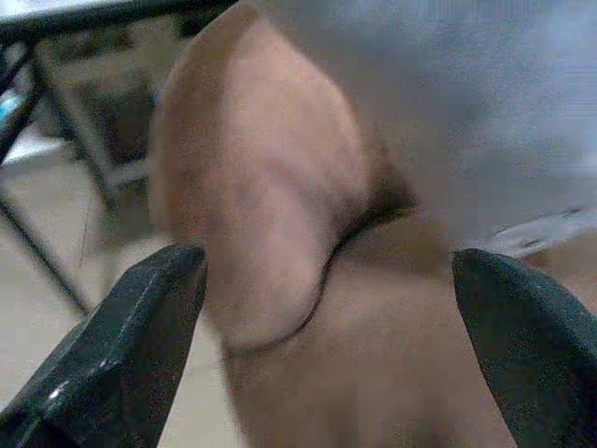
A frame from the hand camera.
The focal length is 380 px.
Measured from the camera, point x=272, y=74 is 0.41 m away.
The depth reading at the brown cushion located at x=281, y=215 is 0.38 m.
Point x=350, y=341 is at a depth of 0.44 m.
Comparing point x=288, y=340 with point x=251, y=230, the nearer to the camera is point x=251, y=230.
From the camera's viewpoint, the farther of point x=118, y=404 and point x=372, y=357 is point x=372, y=357.
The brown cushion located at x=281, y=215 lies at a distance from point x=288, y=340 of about 0.15 m.
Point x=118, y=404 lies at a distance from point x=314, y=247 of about 0.37 m.
